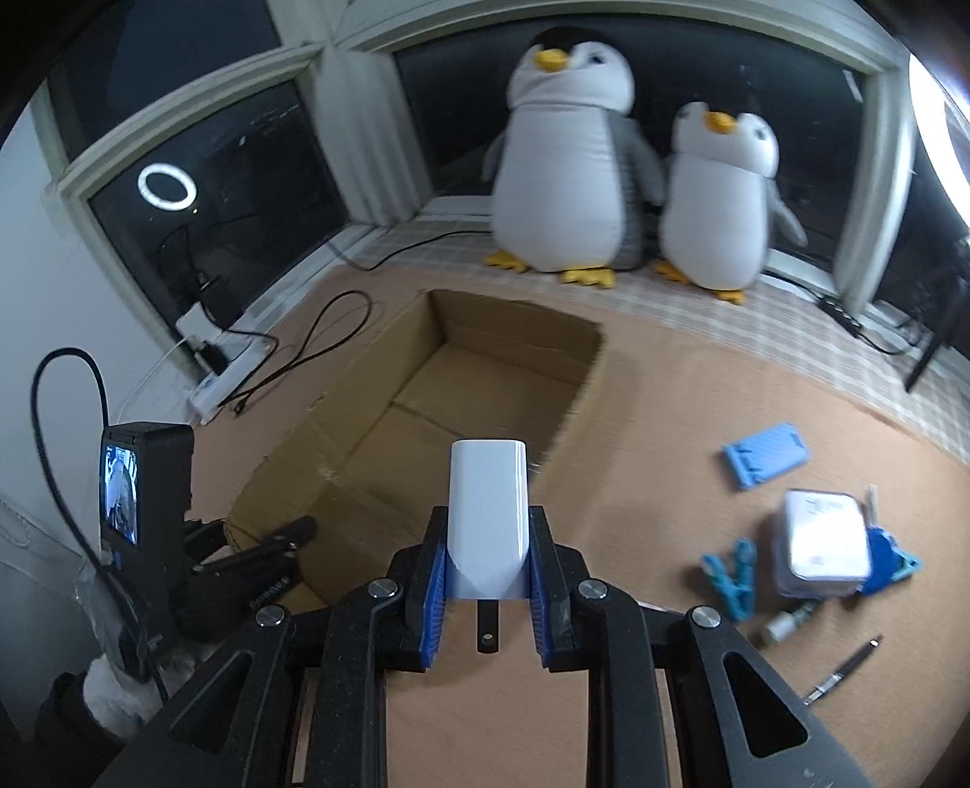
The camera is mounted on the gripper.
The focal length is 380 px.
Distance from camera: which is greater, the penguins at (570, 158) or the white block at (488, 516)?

Looks like the penguins.

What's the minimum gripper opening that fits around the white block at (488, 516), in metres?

I'd put it at 0.02 metres.

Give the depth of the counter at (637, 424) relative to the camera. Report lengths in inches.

The depth is 11 inches.

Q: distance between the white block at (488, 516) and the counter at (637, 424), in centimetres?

Looks like 20 centimetres.

